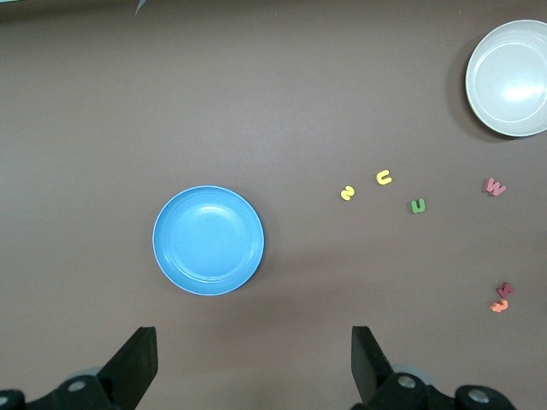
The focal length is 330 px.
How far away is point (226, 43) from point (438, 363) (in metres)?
0.72

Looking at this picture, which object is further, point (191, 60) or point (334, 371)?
point (334, 371)

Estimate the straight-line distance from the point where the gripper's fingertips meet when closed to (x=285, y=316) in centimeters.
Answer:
48.3

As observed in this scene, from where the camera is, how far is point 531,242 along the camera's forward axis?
616 mm

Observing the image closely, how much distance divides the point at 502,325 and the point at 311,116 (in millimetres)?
537

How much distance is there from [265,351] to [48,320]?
0.42 meters

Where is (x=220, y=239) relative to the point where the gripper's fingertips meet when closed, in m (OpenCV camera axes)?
(-0.091, -0.006, 0.442)

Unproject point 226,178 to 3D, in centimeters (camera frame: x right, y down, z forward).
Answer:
(-9.0, -5.5, 60.7)

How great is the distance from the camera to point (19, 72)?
0.59 meters

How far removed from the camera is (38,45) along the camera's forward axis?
0.59 meters

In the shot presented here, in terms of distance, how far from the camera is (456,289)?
62.2cm

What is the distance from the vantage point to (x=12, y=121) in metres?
0.60

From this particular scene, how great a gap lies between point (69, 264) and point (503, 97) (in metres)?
0.85

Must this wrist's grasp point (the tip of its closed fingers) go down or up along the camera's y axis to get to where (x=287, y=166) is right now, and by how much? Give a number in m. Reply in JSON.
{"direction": "up", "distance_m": 0.140}

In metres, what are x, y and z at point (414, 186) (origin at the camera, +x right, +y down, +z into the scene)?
(0.255, -0.041, 0.608)

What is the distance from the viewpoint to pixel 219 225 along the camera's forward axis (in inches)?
23.80

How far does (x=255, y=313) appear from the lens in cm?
62.5

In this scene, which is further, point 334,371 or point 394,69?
point 334,371

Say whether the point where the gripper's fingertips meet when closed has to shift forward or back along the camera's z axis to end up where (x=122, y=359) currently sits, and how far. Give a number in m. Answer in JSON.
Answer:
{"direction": "back", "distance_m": 0.044}

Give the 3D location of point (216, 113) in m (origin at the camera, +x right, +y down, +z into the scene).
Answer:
(-0.108, -0.173, 0.598)

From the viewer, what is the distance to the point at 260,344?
0.63 meters

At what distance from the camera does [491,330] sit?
2.061 feet

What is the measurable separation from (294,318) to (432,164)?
0.38 m

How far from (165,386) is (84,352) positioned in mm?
169
